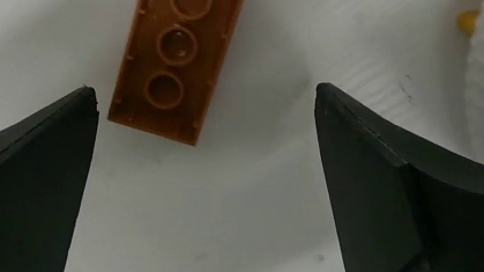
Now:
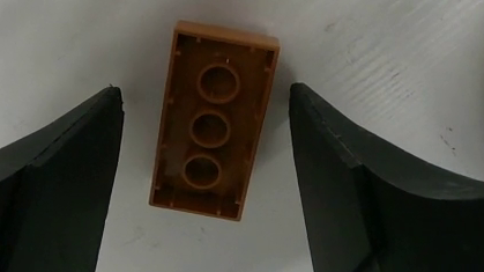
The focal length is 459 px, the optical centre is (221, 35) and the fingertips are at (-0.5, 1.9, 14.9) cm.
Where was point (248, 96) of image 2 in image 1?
[218, 14]
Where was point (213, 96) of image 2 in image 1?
[185, 11]
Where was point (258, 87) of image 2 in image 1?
[228, 5]
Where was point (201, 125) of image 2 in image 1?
[169, 41]
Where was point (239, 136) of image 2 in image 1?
[205, 54]
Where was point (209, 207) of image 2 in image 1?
[168, 128]
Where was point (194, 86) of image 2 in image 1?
out of view
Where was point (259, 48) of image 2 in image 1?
out of view
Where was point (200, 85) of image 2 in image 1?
out of view
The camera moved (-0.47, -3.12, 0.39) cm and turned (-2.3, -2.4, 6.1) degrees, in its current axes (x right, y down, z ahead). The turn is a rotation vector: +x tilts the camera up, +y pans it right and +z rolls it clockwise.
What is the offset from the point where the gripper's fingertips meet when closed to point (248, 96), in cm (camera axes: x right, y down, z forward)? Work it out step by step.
In image 1: (218, 14)
Lens distortion: small
With the camera's turn undone = (218, 14) rotated by (2.3, 2.4, -6.1) degrees = (234, -5)
Shift in y = -5 - 96 = -101 px
Pixels from centre = -5 - 35 = -40 px
Depth = (focal length * move down - pixels from centre * move ahead) / shift = (459 * (-3.12) - (-40) * 0.39) / (-101) = (-1432.08 - (-15.6)) / (-101) = -1416.48 / (-101) = 14.0 cm
Right of the camera = (x - centre x) * depth / focal length = (248 - 221) * 14.0 / 459 = 0.8 cm
Down from the camera = (y - centre y) * depth / focal length = (96 - 35) * 14.0 / 459 = 1.9 cm
From the fingertips = (right, down, depth) - fingertips = (0.8, 1.9, 14.0) - (-0.5, 1.9, 14.9) = (1.3, 0.0, -0.9) cm
Between the fingers? yes
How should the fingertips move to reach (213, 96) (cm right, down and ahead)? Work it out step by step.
In image 1: (185, 11)
Lens distortion: small
With the camera's turn undone = (185, 11) rotated by (2.3, 2.4, -6.1) degrees = (201, -4)
Shift in y = -4 - 96 = -100 px
Pixels from centre = -4 - 35 = -39 px
Depth = (focal length * move down - pixels from centre * move ahead) / shift = (459 * (-3.12) - (-39) * 0.39) / (-100) = (-1432.08 - (-15.21)) / (-100) = -1416.87 / (-100) = 14.2 cm
Right of the camera = (x - centre x) * depth / focal length = (213 - 221) * 14.2 / 459 = -0.2 cm
Down from the camera = (y - centre y) * depth / focal length = (96 - 35) * 14.2 / 459 = 1.9 cm
From the fingertips = (right, down, depth) - fingertips = (-0.2, 1.9, 14.2) - (-0.5, 1.9, 14.9) = (0.3, 0.0, -0.7) cm
Between the fingers? yes
